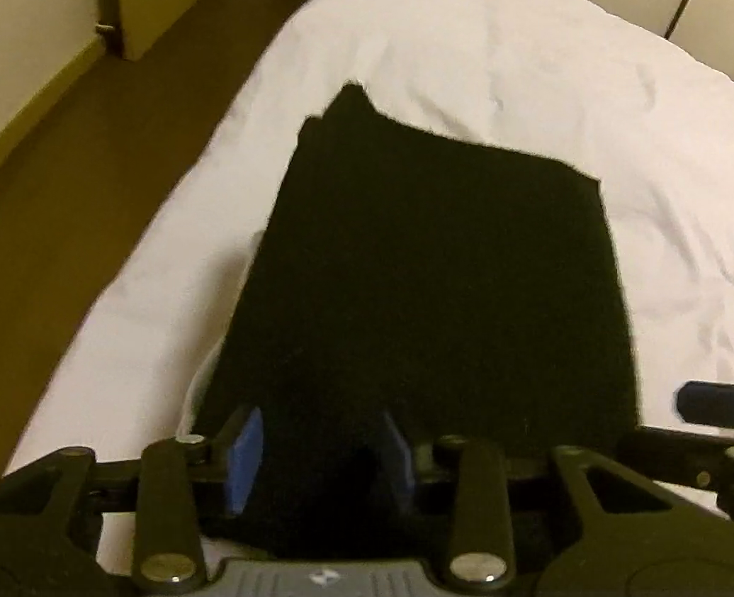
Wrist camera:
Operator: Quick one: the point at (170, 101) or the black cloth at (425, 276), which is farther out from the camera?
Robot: The point at (170, 101)
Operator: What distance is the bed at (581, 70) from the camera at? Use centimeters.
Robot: Approximately 70.9 cm
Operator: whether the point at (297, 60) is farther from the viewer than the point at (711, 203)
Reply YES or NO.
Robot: NO
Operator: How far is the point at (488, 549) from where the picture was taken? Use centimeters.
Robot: Approximately 6.7 cm
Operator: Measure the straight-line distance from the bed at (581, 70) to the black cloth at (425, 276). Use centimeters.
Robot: Approximately 67.2 cm
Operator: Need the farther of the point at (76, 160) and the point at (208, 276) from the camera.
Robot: The point at (76, 160)
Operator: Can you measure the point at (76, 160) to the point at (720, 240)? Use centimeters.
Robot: Approximately 137.3 cm
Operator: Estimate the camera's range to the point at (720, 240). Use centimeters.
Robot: Approximately 60.1 cm
